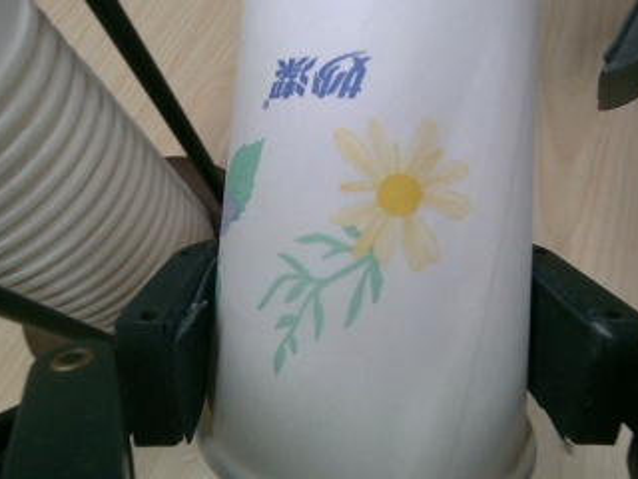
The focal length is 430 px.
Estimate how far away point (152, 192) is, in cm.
13.4
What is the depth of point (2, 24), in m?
0.087
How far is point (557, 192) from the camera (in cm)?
17.4
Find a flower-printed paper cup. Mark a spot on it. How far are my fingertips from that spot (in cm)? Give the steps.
Where the fingertips would meet: pixel (354, 268), depth ≈ 11.4 cm
Flower-printed paper cup: pixel (377, 228), depth ≈ 5.5 cm
Forward = object depth - fingertip depth = 5.5 - 11.4 = -5.9 cm
Right of the fingertips ≈ -0.2 cm
Down from the fingertips ≈ -0.9 cm
Distance = √(forward² + right² + down²) = √((-5.9)² + (-0.2)² + (-0.9)²) = 6.0 cm
